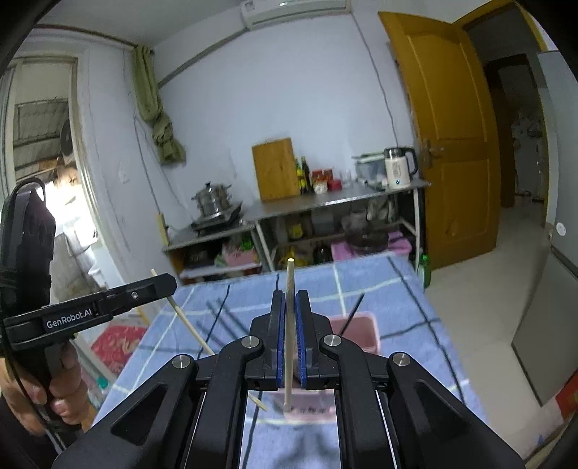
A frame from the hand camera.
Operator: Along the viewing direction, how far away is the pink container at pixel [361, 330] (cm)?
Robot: Around 28cm
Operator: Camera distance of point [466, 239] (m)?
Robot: Around 1.33m
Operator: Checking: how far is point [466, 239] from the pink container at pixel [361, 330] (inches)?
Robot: Around 66in
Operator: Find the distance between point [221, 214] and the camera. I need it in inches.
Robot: Around 55in
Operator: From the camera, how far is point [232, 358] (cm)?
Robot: Around 7cm
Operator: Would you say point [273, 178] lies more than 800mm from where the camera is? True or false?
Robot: True
